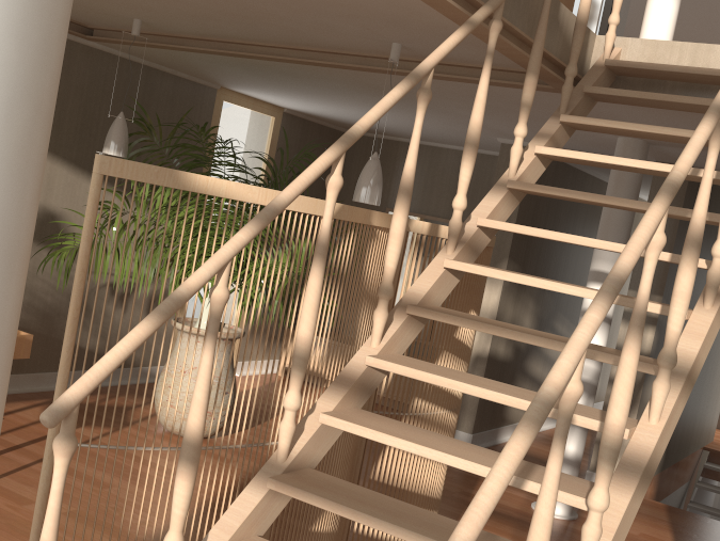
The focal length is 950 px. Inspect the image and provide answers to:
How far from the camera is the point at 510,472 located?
5.38ft

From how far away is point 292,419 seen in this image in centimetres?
274

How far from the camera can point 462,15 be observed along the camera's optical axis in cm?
346

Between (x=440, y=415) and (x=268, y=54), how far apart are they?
257 cm

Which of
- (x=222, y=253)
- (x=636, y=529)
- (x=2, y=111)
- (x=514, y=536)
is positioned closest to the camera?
(x=2, y=111)

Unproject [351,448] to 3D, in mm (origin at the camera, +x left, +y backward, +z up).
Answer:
(31, -3495, -661)

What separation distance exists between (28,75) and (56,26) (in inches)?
5.0

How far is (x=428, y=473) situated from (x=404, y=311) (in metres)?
1.10

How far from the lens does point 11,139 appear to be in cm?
207

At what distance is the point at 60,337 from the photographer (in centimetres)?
669

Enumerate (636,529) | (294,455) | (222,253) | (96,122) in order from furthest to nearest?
(96,122) → (636,529) → (294,455) → (222,253)

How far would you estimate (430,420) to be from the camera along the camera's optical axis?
12.9 ft

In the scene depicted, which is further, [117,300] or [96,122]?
[117,300]

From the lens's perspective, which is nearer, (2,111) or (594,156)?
(2,111)

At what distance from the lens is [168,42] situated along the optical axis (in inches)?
234

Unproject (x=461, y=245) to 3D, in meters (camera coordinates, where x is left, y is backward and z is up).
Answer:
(-0.37, -3.46, 0.09)

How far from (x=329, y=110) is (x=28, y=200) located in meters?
5.76

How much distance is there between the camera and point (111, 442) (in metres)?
5.69

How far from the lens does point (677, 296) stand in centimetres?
259

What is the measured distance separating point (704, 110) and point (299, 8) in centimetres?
184

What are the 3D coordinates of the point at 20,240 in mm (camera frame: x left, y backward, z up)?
(751, -2124, 66)

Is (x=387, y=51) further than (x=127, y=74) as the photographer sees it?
No

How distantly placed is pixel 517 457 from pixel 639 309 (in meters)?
0.73
